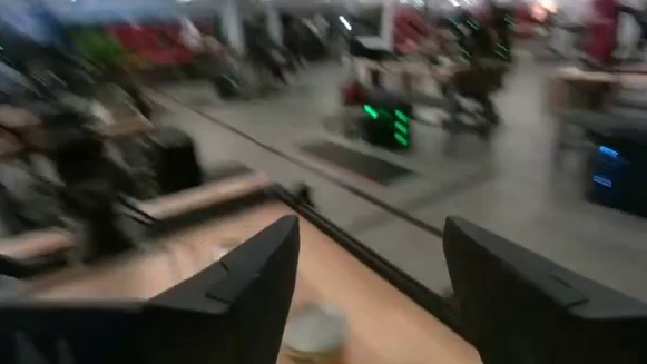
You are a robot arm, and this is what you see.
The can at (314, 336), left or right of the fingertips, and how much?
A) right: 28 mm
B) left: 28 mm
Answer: B) left: 28 mm
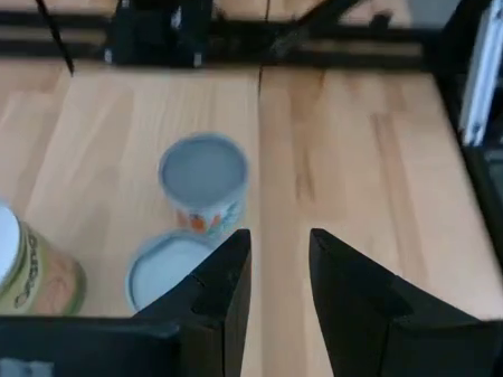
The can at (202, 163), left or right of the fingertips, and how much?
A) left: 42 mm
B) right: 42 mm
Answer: A) left: 42 mm
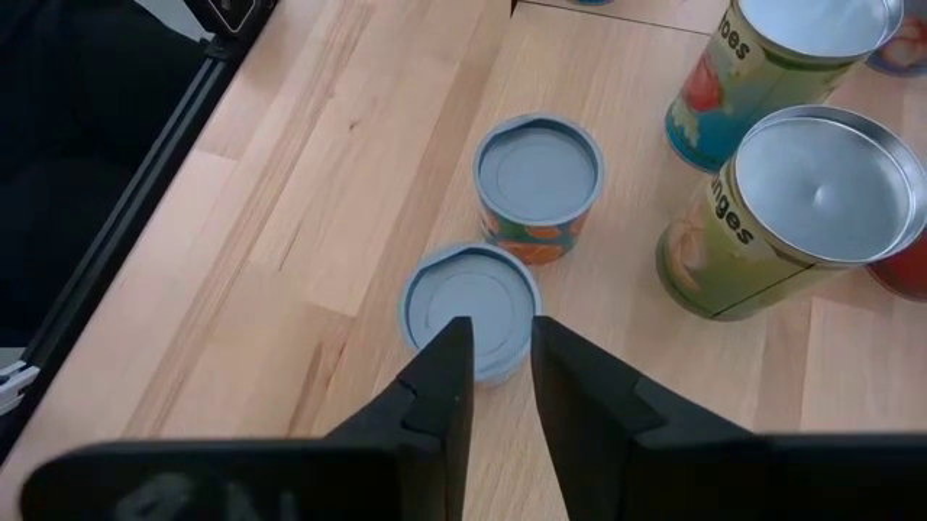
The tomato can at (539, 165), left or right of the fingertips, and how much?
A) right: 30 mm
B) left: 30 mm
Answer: A) right: 30 mm
